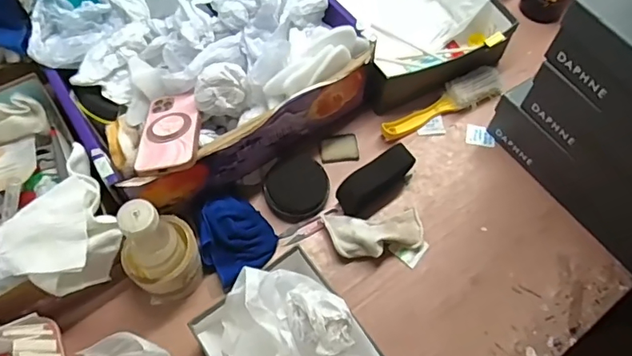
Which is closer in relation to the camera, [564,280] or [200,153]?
[200,153]

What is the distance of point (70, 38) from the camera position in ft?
2.156

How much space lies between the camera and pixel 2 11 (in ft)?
2.267

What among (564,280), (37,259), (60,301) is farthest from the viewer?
(564,280)

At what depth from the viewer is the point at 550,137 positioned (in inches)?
26.72

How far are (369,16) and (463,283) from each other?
488mm

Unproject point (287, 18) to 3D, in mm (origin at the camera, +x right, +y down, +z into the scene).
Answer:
(-39, -219, 670)

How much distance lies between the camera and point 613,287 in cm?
67.3

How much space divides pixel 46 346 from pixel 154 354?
13.0 cm

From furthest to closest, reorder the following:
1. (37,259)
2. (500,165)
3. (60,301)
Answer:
(500,165) > (60,301) > (37,259)

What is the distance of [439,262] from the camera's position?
2.305 ft

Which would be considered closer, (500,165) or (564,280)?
(564,280)

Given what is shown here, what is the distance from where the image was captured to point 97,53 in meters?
0.644

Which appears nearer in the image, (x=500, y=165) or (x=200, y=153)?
(x=200, y=153)

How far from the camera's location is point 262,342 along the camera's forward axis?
602 millimetres

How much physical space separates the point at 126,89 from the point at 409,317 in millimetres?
486

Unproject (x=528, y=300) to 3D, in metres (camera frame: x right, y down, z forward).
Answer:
(0.281, 0.161, 0.671)

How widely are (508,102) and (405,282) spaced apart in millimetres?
296

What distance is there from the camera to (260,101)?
69.1cm

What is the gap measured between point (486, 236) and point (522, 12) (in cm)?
45.2

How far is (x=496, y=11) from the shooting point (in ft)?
2.638

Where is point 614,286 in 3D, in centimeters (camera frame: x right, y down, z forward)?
(39.6, 14.3, 67.3)

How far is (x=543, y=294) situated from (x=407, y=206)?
21.1 cm
